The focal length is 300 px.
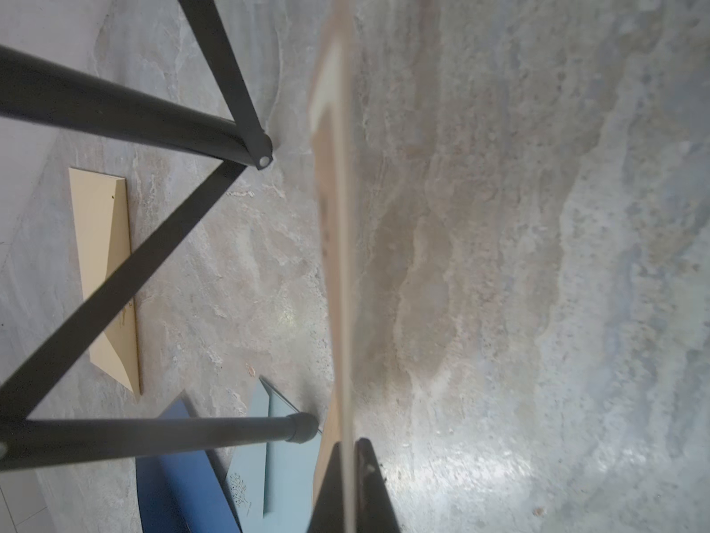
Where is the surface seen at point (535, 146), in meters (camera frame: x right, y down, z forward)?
(0.078, -0.048, 0.133)

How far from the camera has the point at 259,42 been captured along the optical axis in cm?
19.4

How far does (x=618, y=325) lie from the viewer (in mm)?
127

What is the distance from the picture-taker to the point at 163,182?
259 mm

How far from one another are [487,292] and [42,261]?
22.25 inches

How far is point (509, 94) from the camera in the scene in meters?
0.136

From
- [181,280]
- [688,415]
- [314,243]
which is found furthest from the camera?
[181,280]

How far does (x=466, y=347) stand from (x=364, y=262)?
0.071 m

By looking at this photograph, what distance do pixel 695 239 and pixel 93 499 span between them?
28.92 inches

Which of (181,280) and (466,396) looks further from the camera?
(181,280)

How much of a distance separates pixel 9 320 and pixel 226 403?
0.574 m

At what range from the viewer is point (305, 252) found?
0.196 meters

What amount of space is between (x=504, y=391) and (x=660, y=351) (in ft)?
0.204

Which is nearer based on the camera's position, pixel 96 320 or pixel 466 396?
pixel 96 320

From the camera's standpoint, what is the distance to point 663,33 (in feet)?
0.371

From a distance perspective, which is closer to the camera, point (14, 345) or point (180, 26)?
point (180, 26)

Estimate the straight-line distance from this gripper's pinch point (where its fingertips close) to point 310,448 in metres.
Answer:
0.147

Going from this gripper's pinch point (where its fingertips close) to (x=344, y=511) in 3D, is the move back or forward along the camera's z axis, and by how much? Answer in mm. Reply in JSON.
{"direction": "back", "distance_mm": 29}

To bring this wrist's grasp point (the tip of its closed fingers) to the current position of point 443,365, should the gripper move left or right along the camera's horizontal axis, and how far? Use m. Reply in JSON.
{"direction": "right", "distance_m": 0.050}

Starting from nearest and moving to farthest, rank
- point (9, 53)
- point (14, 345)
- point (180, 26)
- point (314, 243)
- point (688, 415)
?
1. point (9, 53)
2. point (688, 415)
3. point (314, 243)
4. point (180, 26)
5. point (14, 345)

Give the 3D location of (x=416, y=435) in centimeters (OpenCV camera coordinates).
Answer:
(3.7, 9.5, 17.6)

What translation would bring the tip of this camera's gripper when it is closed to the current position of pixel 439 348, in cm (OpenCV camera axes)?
(4.8, -1.3, 7.1)

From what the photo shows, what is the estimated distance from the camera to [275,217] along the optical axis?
0.204 m

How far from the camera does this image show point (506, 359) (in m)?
0.148

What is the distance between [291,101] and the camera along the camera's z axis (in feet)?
0.616

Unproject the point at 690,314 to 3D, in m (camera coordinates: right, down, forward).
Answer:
(0.129, 0.017, 0.116)

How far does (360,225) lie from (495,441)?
13.1 cm
